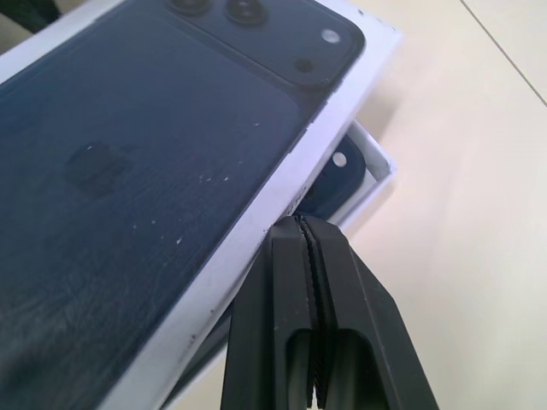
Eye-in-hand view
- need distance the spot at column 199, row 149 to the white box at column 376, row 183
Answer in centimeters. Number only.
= 9
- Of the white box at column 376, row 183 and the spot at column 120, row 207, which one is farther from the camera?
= white box at column 376, row 183
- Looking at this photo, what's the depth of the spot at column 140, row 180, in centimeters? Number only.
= 9
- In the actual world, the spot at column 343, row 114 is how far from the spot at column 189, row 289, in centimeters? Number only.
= 7
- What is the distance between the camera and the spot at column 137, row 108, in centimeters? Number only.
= 10
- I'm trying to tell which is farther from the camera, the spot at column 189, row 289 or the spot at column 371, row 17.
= spot at column 371, row 17
